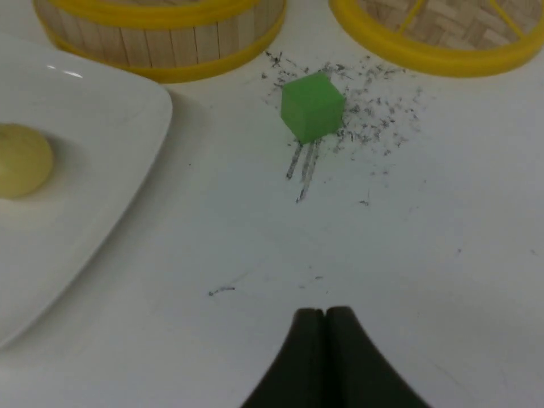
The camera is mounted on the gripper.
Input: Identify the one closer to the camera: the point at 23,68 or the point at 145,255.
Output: point at 145,255
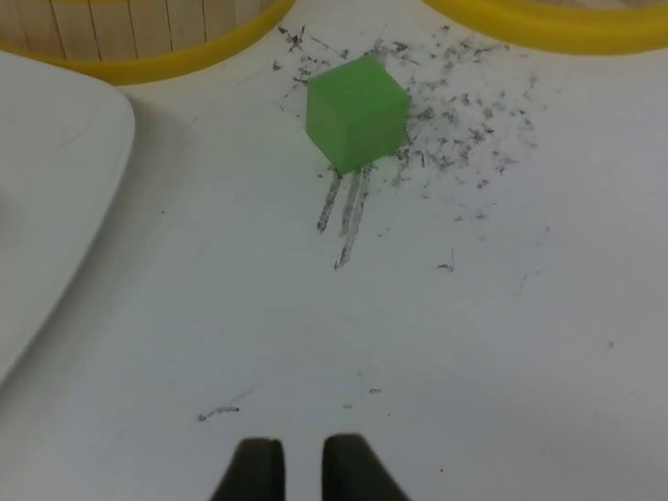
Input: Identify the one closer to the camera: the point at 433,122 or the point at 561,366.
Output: point at 561,366
